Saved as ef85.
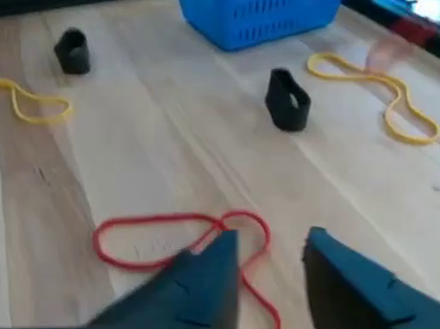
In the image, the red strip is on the left.
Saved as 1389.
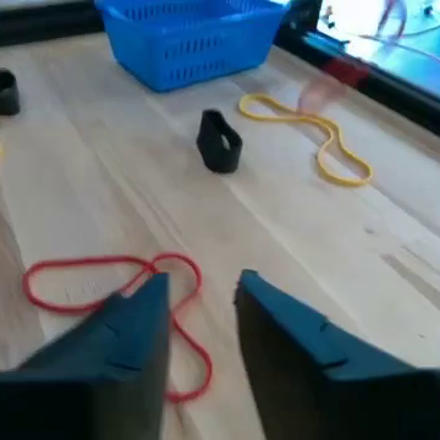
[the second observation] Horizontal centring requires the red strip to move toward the right.
